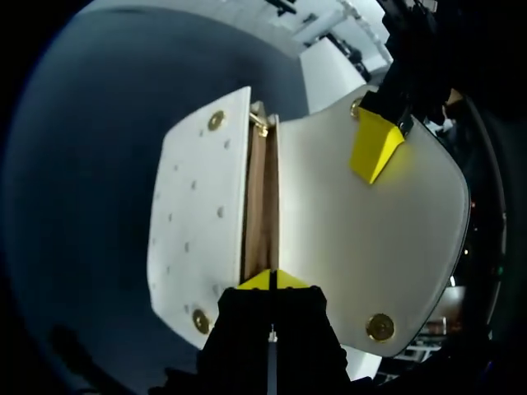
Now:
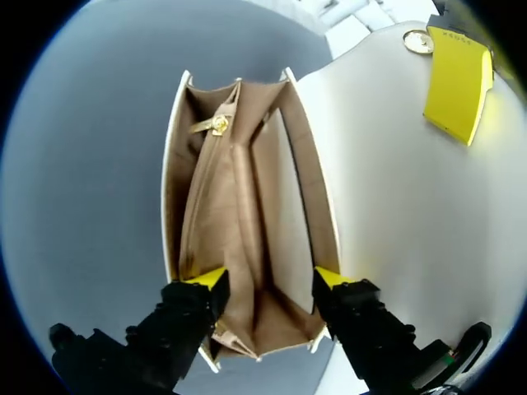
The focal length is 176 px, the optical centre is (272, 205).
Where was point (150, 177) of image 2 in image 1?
[152, 194]
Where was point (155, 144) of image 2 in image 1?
[155, 167]
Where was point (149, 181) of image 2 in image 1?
[152, 197]
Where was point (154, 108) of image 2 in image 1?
[152, 134]
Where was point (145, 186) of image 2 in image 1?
[148, 201]
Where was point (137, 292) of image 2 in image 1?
[142, 292]
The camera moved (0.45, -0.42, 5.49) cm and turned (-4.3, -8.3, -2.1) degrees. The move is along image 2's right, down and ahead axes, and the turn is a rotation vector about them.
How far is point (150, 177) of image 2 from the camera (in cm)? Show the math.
In image 1: (152, 194)
Lens distortion: too large to triangulate
Estimated depth ≈ 15.1 cm
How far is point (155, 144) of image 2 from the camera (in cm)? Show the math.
In image 1: (155, 167)
Lens distortion: too large to triangulate
Estimated depth ≈ 15.3 cm
